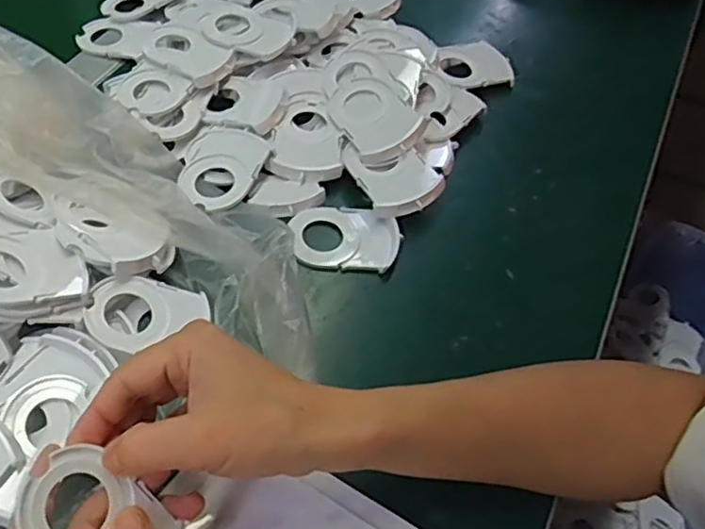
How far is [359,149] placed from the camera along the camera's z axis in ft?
1.73

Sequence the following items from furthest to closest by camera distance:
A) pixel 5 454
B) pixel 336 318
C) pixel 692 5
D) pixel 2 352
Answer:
pixel 692 5, pixel 336 318, pixel 2 352, pixel 5 454

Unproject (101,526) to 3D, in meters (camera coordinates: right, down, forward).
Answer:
(-0.117, 0.122, 0.305)

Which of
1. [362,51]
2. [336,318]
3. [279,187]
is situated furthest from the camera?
[362,51]

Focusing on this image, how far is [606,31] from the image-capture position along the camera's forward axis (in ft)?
2.24

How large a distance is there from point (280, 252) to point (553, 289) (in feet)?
0.64

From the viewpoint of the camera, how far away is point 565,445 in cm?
36.4

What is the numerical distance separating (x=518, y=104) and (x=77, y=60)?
0.40 meters

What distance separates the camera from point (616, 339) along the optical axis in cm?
95.0

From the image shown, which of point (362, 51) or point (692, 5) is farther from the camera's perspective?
point (692, 5)

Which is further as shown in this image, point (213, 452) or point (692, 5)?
point (692, 5)

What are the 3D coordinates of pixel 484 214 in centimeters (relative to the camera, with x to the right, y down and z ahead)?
(10.1, -3.8, 53.6)

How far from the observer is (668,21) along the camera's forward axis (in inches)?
26.68

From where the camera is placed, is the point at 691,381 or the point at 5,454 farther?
the point at 691,381

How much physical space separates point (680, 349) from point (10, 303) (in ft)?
2.90

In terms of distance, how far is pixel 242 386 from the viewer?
303 millimetres

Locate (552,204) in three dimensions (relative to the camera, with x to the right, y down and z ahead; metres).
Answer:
(0.153, -0.046, 0.542)

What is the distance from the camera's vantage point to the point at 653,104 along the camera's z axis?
62.1 cm

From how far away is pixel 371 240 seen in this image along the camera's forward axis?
49.3cm

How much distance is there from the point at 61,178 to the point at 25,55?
89 mm

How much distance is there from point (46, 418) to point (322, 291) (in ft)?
0.64

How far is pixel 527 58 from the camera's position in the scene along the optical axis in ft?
2.16

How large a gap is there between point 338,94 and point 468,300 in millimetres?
198
